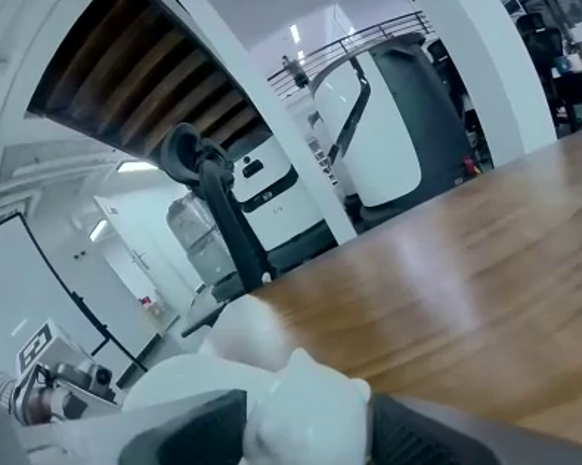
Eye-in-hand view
1. How far is the point at (241, 161) from where the picture was taken? Roughly is fine.
6 ft
2. the depth at the point at (194, 142)? Roughly is fine.
2 ft
3. Tell me if the point at (502, 192) is farther away than the point at (305, 229).
nope
4. whats closer to the camera the point at (158, 236) or the point at (417, 335)
the point at (417, 335)
5. how far the point at (194, 142) from the point at (158, 236)
Roughly is fine.
11 ft
6. distance from camera to the point at (123, 198)? Roughly is fine.
10 ft
